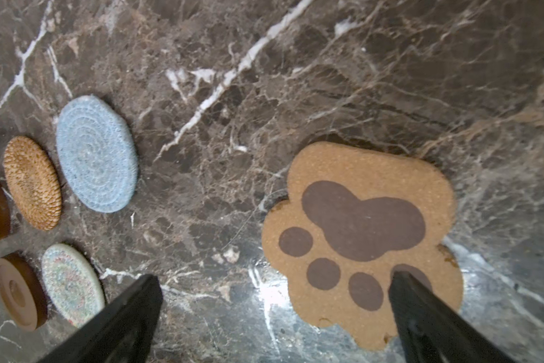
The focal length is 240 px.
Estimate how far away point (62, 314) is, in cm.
30.4
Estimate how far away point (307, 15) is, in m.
0.14
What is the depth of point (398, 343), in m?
0.15
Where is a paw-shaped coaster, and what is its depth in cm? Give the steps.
Position in the image: (362, 223)
Edges: (349, 332), (383, 153)
Size in the image = sqrt((383 - 349)^2 + (332 - 153)^2) = 182 px
Physical size ≈ 11.4 cm
Depth = focal length * physical size / size in the image = 240 * 11.4 / 182 = 15.0 cm
